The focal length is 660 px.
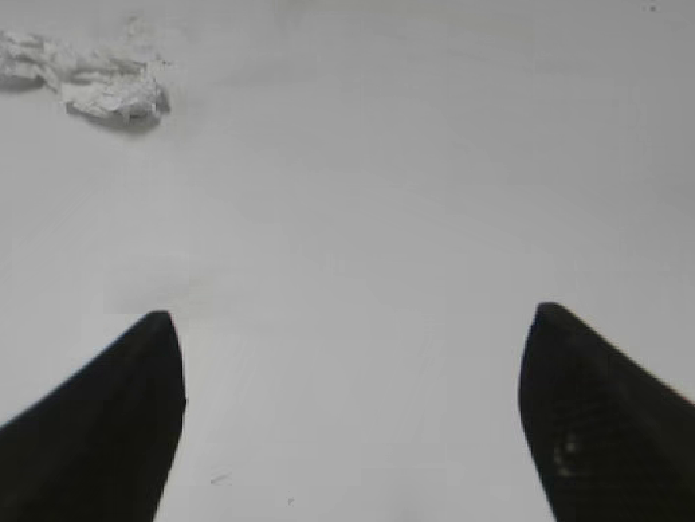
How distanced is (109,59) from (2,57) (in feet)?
0.201

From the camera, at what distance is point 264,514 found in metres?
0.298

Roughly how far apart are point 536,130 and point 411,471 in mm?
210

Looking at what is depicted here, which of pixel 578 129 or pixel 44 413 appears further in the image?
pixel 578 129

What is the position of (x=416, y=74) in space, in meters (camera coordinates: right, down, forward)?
(0.043, -0.116, 0.405)

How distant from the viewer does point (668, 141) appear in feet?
1.275

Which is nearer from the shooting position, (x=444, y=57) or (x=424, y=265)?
(x=424, y=265)

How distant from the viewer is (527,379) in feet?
0.390

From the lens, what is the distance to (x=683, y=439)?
7.8 centimetres

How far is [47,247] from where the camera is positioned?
13.70 inches

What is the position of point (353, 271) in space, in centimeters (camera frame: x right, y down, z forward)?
(0.3, 0.6, 34.7)

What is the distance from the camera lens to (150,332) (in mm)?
109

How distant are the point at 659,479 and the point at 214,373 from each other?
0.269 metres

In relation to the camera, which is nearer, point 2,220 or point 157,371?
point 157,371

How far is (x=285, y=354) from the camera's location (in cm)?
32.8

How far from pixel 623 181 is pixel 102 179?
0.294 metres

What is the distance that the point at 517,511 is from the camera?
0.301 meters

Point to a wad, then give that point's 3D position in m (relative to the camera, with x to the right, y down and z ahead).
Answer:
[67,69], at (-0.161, -0.111, 0.382)
